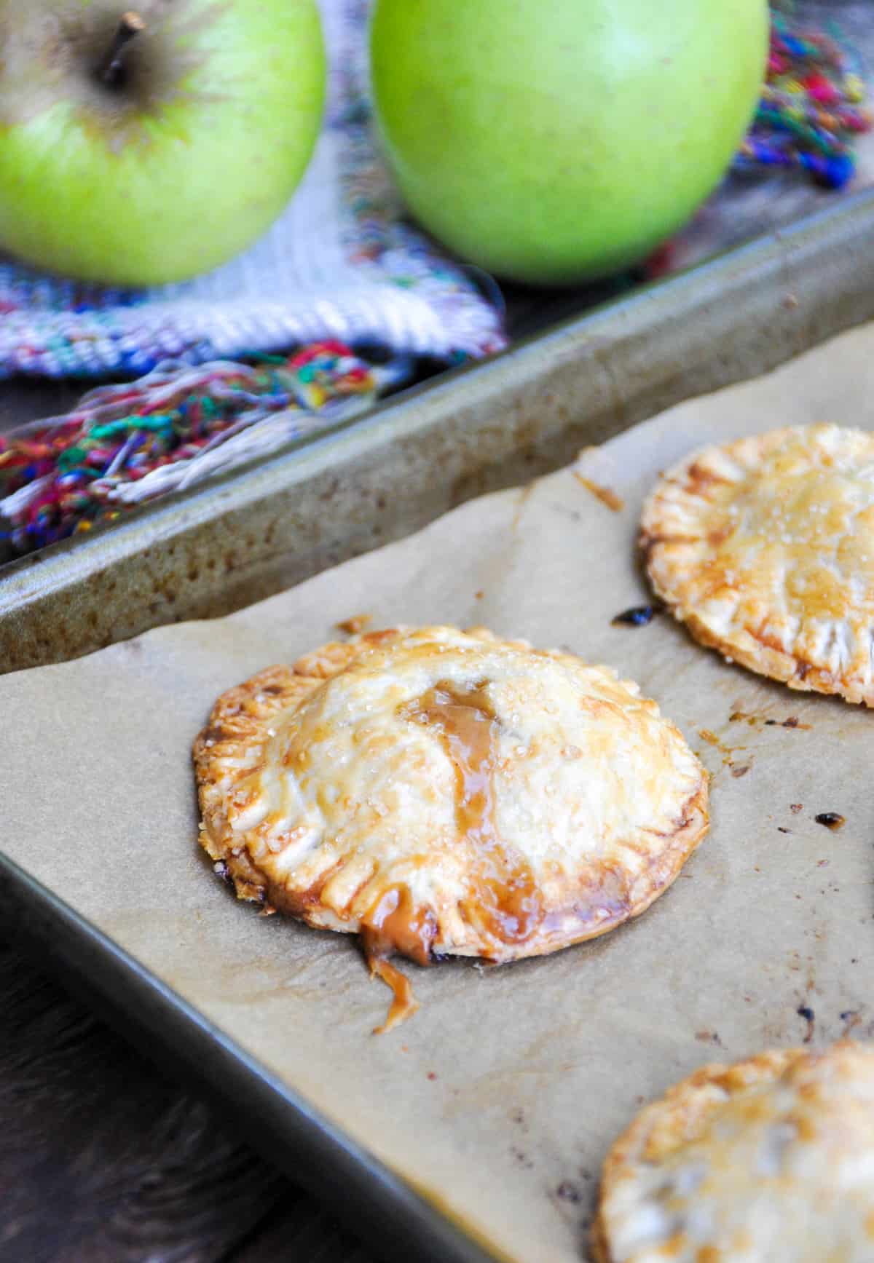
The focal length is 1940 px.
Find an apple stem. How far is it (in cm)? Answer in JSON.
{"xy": [118, 48], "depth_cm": 41.6}
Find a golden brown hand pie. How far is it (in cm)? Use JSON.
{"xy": [449, 795], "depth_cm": 35.5}
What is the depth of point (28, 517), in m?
0.405
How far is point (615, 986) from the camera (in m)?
0.338
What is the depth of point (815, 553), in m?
0.410
